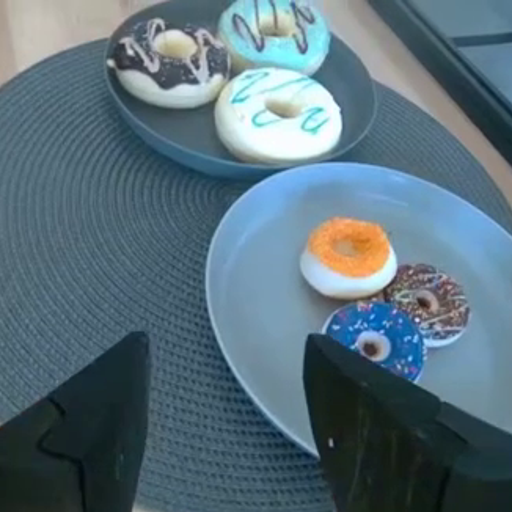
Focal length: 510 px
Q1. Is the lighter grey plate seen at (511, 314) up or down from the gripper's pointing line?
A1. Shift down.

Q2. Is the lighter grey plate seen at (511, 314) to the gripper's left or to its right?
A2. I'm going with right.

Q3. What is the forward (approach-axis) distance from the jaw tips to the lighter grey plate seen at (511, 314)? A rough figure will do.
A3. 16cm or so.

